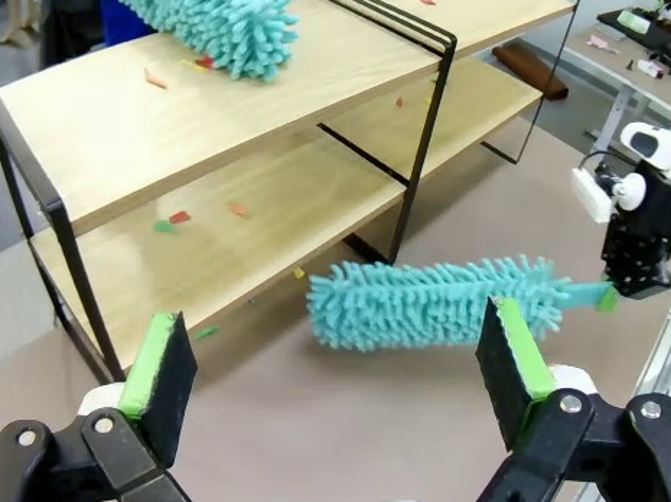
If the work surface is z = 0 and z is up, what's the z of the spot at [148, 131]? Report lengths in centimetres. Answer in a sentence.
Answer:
Relative to the work surface, the height of the spot at [148, 131] is 34.0 cm.
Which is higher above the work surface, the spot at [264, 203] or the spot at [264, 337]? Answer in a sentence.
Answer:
The one that's higher is the spot at [264, 203].
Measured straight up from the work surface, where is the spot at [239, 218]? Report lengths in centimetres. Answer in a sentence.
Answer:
The spot at [239, 218] is 15.9 cm above the work surface.
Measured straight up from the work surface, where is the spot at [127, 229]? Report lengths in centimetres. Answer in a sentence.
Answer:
Relative to the work surface, the height of the spot at [127, 229] is 15.8 cm.
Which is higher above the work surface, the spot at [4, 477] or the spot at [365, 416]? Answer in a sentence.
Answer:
The one that's higher is the spot at [4, 477].
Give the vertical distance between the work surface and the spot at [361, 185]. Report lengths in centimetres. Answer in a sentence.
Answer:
Relative to the work surface, the height of the spot at [361, 185] is 16.2 cm.
